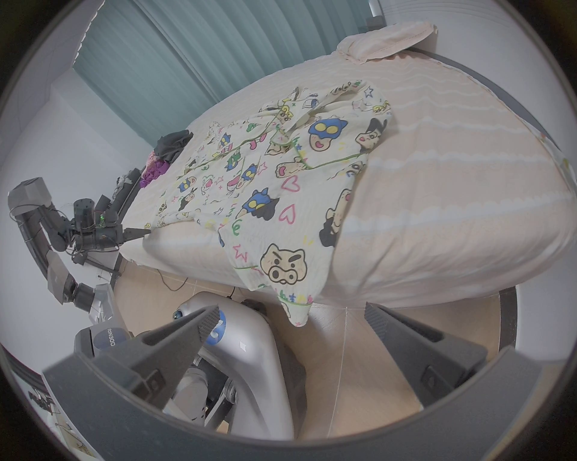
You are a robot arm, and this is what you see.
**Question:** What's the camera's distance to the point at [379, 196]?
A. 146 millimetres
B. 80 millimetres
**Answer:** A

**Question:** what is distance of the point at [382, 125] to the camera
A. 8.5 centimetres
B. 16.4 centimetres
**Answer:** B

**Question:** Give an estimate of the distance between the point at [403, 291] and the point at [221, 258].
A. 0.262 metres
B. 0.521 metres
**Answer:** A

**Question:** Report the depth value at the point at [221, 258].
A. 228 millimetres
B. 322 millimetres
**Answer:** A

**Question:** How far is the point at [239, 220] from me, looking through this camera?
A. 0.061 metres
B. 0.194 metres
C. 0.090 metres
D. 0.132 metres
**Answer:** B

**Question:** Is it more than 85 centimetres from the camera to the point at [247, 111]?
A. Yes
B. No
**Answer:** B

